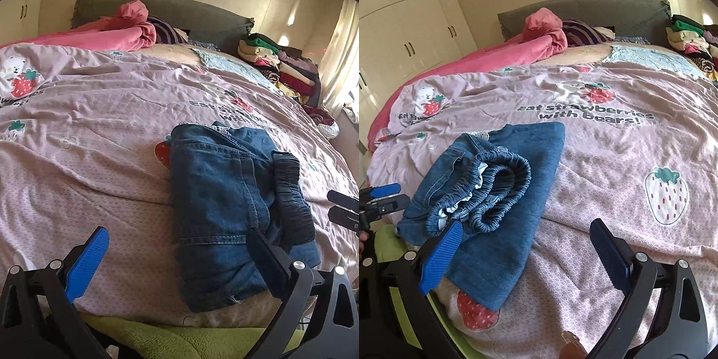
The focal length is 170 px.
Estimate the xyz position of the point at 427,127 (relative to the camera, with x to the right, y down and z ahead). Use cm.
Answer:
(-34.5, -16.2, 43.1)

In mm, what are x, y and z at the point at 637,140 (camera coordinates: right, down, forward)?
(146, -56, 216)

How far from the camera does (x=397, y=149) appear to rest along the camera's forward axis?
41.3 centimetres

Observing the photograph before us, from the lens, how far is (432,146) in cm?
35.4

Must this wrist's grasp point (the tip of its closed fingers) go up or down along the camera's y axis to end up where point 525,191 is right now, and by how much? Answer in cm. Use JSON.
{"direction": "up", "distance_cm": 2.2}

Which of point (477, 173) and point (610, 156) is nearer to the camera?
point (477, 173)

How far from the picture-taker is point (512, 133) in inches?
8.86

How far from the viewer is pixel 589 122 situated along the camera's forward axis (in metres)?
0.259

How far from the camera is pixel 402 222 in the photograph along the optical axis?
159mm

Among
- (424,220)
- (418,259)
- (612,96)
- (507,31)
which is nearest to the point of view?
(418,259)

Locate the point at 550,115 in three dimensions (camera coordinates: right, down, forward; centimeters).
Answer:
(2.3, -12.0, 30.1)

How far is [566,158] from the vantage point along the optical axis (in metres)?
0.216

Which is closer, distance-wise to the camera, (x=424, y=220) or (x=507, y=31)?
(x=424, y=220)

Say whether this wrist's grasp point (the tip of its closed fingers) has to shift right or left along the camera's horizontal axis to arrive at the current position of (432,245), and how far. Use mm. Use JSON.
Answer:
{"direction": "left", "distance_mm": 47}

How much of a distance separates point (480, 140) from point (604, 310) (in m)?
0.243

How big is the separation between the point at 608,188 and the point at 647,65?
711mm

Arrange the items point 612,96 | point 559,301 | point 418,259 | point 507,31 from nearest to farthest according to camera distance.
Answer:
point 418,259, point 559,301, point 612,96, point 507,31

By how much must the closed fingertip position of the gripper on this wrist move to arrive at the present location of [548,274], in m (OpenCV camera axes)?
(0.019, 0.048, 0.001)

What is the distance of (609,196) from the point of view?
16.4 centimetres

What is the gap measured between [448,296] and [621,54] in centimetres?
108.5

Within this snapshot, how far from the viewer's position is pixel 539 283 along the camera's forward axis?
0.129m

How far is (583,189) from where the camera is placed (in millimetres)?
176

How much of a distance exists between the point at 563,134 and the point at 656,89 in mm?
286

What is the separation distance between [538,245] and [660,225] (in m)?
0.122

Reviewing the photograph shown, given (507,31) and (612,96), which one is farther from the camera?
(507,31)

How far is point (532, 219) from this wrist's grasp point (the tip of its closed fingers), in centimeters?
2.8

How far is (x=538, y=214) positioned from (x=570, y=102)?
0.254m
